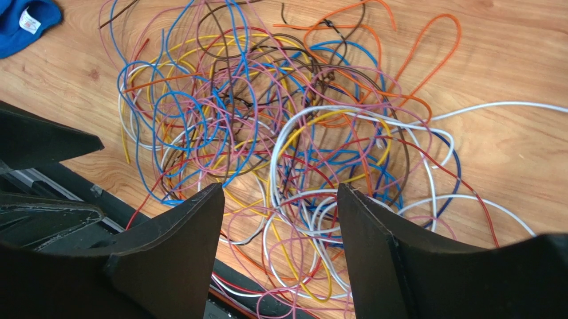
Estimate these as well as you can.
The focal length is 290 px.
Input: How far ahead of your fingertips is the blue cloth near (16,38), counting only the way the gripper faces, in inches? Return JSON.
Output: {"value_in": 10.4}
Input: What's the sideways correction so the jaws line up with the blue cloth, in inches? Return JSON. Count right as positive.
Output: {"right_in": -13.2}
